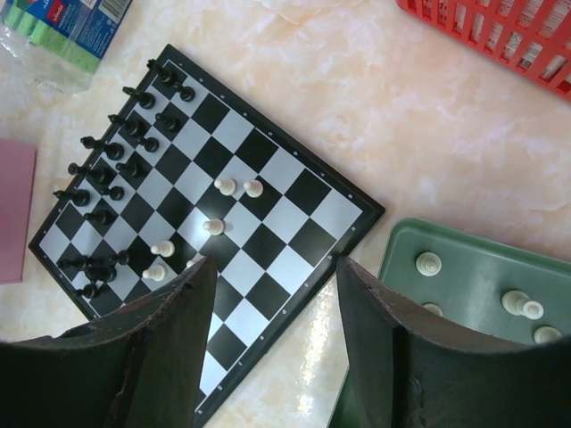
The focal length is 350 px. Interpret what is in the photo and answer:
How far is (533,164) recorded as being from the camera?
0.908 feet

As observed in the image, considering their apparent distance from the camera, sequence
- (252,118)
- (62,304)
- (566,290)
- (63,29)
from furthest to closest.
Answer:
(62,304)
(63,29)
(252,118)
(566,290)

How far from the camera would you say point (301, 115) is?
334mm

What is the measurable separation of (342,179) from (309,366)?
170 millimetres

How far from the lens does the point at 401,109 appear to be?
309 mm

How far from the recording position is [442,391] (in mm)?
56

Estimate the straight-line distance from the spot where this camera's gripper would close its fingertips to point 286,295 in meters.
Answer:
0.167

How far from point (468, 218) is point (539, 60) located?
0.408ft

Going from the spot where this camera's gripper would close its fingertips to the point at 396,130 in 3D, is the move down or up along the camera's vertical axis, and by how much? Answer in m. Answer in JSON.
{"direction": "up", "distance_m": 0.097}

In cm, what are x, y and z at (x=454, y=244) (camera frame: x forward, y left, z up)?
(28.7, -14.0, -2.3)

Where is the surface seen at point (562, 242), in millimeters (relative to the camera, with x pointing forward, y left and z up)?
(267, -214, -20)

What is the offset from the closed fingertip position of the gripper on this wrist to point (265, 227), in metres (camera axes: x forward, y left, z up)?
(0.170, 0.014, 0.010)

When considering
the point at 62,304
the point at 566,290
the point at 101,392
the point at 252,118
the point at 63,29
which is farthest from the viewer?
the point at 62,304

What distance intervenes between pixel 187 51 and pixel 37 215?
0.266 metres

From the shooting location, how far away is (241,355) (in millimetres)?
316

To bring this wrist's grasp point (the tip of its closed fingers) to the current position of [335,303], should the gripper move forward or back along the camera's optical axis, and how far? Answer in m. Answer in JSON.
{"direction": "forward", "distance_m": 0.163}

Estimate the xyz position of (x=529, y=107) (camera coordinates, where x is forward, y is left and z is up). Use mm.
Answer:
(281, -198, 89)

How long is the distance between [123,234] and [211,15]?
0.251 meters

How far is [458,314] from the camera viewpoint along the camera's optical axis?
0.282 meters

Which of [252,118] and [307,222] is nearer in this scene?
[307,222]

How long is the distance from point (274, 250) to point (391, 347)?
9.44 inches

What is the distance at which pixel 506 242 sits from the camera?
10.96 inches

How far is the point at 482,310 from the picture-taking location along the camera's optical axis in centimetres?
27.8

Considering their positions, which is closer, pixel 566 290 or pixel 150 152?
pixel 566 290

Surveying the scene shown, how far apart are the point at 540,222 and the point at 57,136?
1.669ft

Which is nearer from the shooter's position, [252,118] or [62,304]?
[252,118]

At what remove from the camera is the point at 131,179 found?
1.191 ft
